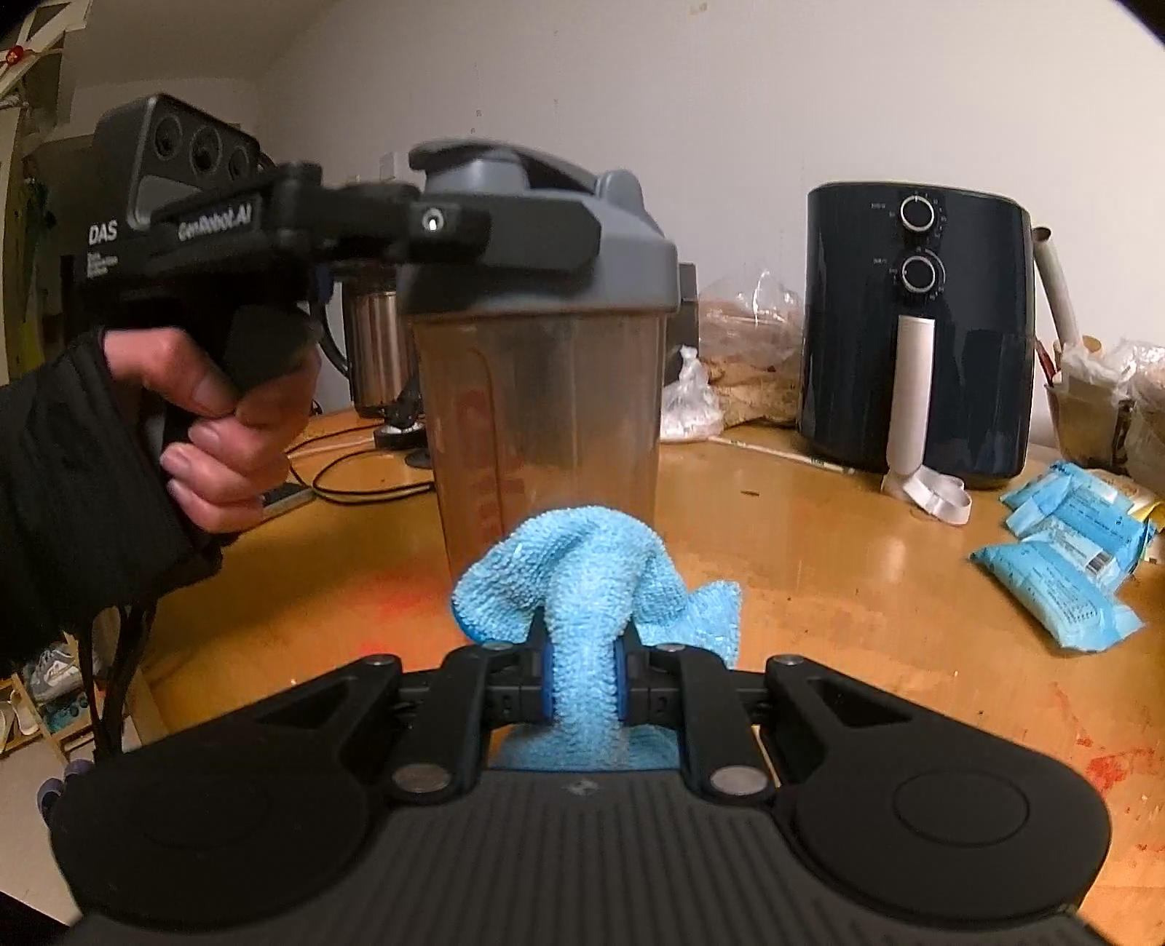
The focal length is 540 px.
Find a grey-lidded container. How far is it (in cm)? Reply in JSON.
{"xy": [539, 356], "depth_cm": 14.8}
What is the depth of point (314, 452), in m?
0.59
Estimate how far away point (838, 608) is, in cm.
26.6
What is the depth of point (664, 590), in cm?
13.6
